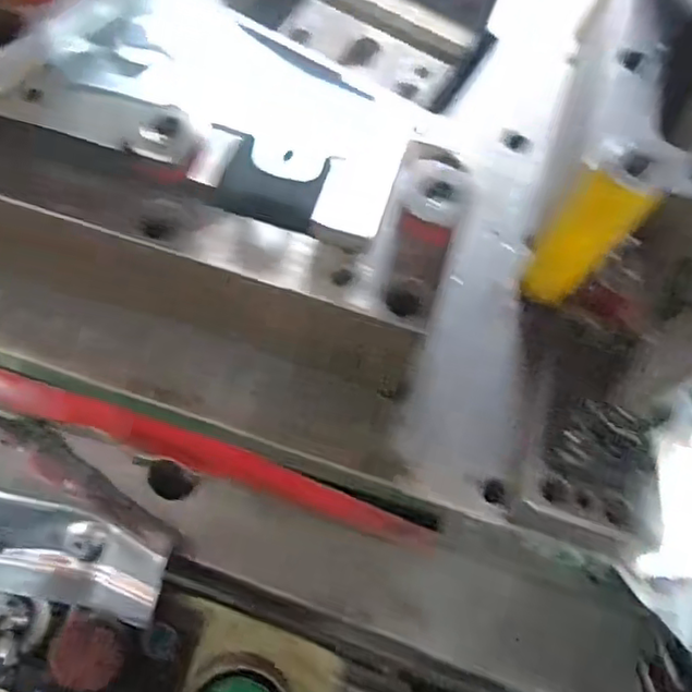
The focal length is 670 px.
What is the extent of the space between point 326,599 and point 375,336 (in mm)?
248

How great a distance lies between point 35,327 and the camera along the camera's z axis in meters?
0.487

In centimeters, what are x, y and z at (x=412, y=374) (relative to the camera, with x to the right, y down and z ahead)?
(4.4, 2.0, 48.0)

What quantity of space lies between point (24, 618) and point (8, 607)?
19mm

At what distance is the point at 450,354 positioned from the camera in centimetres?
51.9

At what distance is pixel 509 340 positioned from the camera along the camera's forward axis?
1.784 ft

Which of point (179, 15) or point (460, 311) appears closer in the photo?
point (179, 15)

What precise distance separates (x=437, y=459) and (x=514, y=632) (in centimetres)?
22.0

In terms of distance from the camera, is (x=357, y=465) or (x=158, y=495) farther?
(x=158, y=495)

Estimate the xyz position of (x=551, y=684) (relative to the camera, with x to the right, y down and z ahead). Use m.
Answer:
(0.166, 0.279, 0.576)

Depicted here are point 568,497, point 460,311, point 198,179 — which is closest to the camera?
point 198,179

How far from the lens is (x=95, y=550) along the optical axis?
54.1 cm

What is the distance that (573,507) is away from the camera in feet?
1.494

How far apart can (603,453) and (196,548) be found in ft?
1.065

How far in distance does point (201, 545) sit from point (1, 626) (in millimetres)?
176

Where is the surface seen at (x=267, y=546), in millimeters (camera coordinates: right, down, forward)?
(-69, 173, 573)

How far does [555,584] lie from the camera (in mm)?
585

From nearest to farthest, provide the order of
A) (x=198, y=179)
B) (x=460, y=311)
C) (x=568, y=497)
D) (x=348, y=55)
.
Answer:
(x=198, y=179), (x=568, y=497), (x=460, y=311), (x=348, y=55)

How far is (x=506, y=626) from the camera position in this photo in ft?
1.994

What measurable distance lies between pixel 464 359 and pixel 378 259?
0.131 m

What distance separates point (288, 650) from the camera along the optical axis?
56.4 centimetres

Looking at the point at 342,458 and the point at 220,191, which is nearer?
the point at 220,191

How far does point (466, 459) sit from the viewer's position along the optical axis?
0.492 metres
